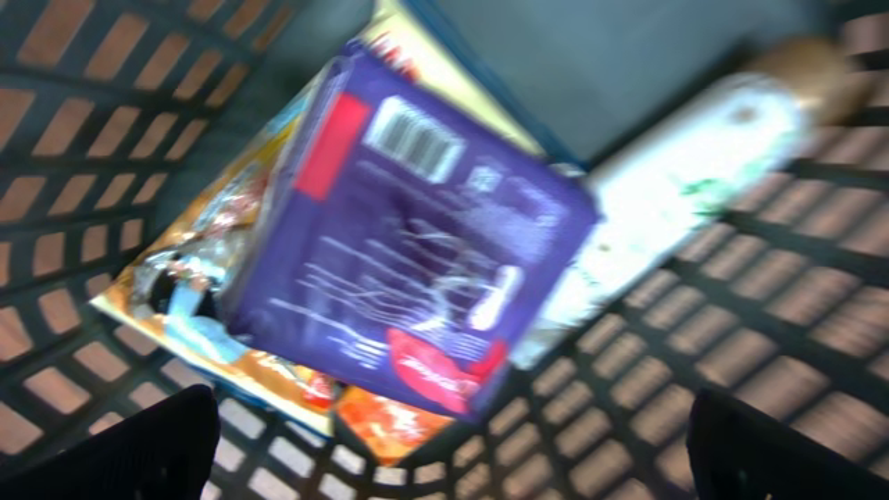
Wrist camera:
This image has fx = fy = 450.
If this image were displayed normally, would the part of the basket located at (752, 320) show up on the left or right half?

Right

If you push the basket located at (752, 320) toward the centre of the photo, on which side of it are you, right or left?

Right

